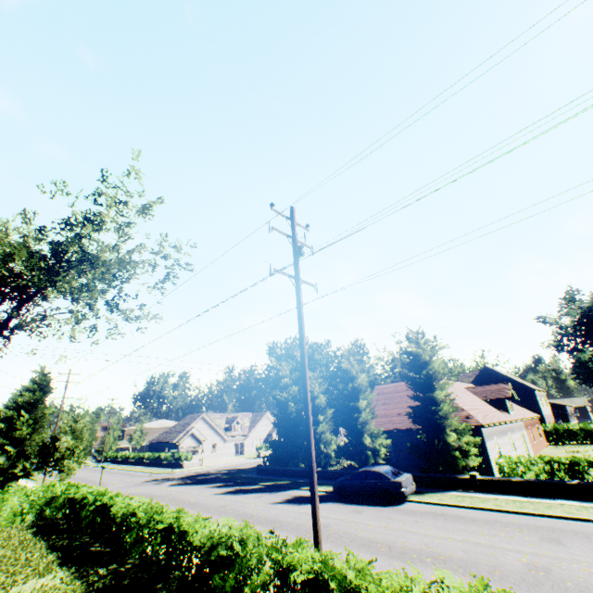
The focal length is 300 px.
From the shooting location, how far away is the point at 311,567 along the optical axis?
5680 mm

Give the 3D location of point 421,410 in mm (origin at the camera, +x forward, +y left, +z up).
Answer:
(20812, -8748, -7967)

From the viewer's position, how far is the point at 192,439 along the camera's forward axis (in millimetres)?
50219

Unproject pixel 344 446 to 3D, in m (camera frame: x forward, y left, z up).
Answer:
(23.67, -3.81, -11.95)

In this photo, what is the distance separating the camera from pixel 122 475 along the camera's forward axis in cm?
3738

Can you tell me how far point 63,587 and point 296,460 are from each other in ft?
69.3

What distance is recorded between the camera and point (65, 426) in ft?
74.2

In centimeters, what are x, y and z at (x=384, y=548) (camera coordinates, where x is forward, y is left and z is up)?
(1059, -316, -898)

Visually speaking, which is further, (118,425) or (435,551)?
(118,425)

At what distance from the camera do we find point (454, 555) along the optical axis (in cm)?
965

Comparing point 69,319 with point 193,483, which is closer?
point 69,319

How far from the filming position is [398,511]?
14.7 m

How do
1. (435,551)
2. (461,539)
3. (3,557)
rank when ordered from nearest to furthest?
(435,551)
(461,539)
(3,557)

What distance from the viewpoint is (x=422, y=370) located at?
22281 mm

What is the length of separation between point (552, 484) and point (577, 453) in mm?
20887

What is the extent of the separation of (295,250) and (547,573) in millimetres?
11955

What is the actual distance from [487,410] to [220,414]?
50.1m

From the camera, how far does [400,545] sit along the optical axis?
35.2 ft

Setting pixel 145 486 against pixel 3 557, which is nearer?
pixel 3 557

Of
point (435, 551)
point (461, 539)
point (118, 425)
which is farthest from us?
point (118, 425)

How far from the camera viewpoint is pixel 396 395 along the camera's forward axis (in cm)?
2933

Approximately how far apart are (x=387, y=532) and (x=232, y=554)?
7.37 m

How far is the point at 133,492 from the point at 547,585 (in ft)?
92.4
